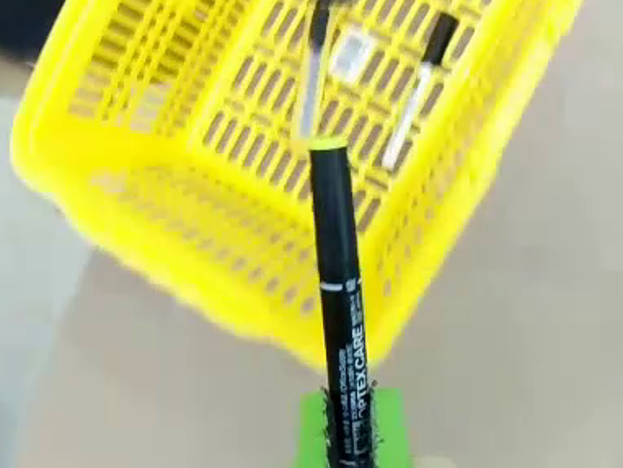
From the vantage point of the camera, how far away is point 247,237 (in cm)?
39.9

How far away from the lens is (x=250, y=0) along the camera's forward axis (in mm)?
469

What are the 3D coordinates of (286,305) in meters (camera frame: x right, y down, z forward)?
(-0.014, 0.041, 0.334)

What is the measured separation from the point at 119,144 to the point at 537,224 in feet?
1.099

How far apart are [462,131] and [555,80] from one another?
0.520ft

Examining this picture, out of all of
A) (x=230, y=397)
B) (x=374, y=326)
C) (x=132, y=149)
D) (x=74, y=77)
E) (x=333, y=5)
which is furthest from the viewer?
(x=230, y=397)

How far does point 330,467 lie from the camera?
0.131m

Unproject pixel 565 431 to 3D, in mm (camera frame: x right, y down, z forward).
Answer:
(227, 175, 473)

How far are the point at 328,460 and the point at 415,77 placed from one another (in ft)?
1.289

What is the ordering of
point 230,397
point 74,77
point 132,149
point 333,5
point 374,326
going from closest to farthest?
point 374,326 → point 74,77 → point 132,149 → point 333,5 → point 230,397

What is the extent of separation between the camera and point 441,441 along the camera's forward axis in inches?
19.43

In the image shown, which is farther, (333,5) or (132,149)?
(333,5)

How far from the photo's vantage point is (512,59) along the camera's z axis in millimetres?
308

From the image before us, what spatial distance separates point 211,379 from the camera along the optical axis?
0.526 metres

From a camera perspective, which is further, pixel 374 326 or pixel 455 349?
pixel 455 349

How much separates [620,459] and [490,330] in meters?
0.184

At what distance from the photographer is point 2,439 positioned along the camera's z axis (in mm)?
1615

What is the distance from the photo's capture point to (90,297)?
54.1 cm

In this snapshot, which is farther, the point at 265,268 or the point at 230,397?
the point at 230,397

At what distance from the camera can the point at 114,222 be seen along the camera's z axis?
328 millimetres

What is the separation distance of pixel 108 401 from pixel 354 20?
42.7 centimetres

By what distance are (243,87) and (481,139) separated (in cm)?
26.1

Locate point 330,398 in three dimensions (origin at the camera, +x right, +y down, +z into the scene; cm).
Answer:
(0.4, 3.8, 13.2)
